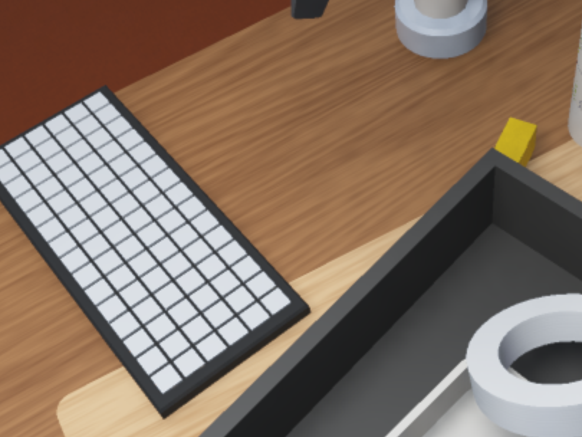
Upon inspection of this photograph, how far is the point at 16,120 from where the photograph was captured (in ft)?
7.150

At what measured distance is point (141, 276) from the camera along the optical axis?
742 mm

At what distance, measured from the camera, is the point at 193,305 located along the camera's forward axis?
0.721 m

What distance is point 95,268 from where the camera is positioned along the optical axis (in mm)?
753

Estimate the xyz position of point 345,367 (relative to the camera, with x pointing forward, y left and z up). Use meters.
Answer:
(0.674, -0.038, -0.105)

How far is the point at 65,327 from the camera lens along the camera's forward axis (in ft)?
2.446

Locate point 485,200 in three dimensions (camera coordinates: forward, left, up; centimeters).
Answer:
(70.2, -14.4, 1.3)

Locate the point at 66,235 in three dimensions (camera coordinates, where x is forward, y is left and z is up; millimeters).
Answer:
(772, 174, -13)

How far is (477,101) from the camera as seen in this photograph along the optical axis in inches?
32.31

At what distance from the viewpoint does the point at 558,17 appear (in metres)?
0.866

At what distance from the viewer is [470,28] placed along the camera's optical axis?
0.829 m

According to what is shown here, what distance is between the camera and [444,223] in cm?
66.9
